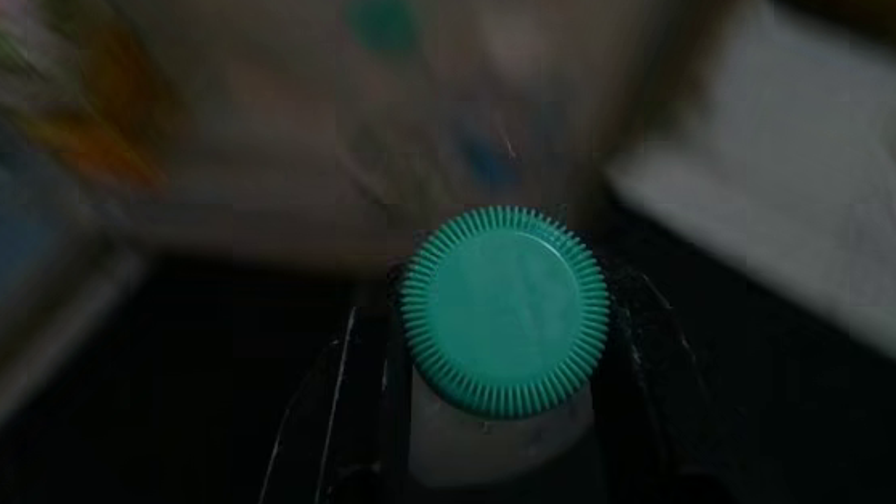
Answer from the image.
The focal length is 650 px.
**Question:** will need to grip the green cap, how wide is it
Roughly is fine. Tell me briefly.
**Answer:** Best guess: 3 centimetres.

